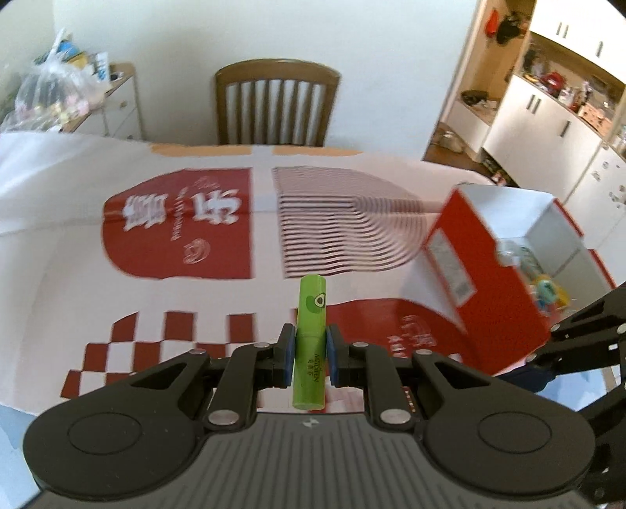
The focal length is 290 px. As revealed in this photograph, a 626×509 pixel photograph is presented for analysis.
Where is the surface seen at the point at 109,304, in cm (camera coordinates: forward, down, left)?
(26.6, 4.7, 22.1)

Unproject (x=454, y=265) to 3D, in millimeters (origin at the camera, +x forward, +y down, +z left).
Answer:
(330, 5, -177)

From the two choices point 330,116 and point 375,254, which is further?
point 330,116

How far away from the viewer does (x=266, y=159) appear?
0.468 meters

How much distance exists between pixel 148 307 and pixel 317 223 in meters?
0.232

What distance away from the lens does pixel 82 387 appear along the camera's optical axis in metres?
0.205

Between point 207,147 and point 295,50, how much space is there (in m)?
0.685

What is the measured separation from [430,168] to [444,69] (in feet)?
2.687

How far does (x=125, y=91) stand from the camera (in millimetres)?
725

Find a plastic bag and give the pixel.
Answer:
[51, 98]

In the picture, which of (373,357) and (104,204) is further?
(104,204)

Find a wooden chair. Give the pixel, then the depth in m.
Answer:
(274, 106), 1.012 m

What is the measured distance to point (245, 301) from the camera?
0.301 metres

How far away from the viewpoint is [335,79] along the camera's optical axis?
3.014 ft

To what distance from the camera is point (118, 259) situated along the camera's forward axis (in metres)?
0.303

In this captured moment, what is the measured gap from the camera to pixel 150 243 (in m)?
0.324

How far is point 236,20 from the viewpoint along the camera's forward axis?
72.4 centimetres

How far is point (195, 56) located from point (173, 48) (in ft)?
0.303

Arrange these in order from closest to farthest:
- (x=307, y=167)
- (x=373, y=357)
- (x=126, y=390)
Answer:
1. (x=126, y=390)
2. (x=373, y=357)
3. (x=307, y=167)

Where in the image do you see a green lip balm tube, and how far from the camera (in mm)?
[311,341], 147 mm
